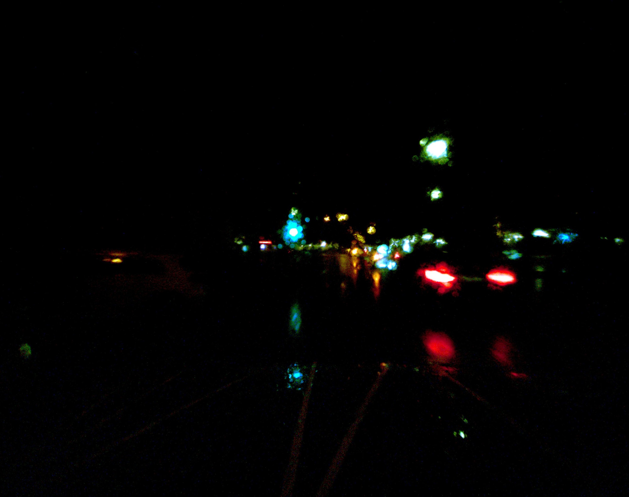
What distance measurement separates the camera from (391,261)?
15.2m

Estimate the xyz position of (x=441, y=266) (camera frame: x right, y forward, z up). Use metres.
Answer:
(2.73, 4.80, -0.34)

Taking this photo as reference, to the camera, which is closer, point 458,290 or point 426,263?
point 458,290

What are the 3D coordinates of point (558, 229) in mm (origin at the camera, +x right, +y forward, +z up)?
(77919, 70986, 6712)

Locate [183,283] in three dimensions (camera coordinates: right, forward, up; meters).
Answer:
(-2.52, 4.19, -0.61)

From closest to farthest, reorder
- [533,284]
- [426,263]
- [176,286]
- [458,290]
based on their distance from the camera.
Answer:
1. [176,286]
2. [458,290]
3. [426,263]
4. [533,284]

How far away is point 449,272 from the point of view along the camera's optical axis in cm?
460

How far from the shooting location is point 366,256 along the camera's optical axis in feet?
86.3

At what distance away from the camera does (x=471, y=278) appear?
4.48m

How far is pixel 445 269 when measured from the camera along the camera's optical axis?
469 cm

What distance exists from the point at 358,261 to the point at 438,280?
21.7 metres

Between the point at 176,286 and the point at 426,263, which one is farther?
the point at 426,263

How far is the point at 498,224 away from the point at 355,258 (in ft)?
267

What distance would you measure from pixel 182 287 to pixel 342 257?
25413mm

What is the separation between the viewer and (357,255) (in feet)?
86.3

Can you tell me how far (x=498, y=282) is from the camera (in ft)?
14.5

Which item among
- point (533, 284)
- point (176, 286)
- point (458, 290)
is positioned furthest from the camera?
point (533, 284)

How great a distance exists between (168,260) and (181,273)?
0.44 meters

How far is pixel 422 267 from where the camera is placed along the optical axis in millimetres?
5928

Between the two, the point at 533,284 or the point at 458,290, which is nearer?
the point at 458,290

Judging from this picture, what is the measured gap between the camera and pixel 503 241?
51.2 m

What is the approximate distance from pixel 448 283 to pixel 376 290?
12.8 feet

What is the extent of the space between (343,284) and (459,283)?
5.39 m
